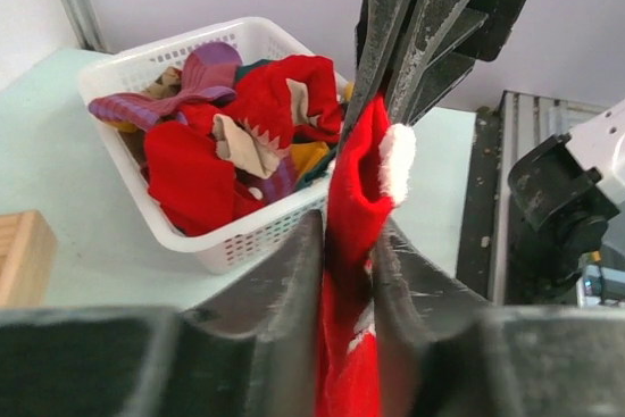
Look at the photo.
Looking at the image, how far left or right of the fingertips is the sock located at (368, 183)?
right: 0.005 m
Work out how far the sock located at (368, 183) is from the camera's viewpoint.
0.119 m
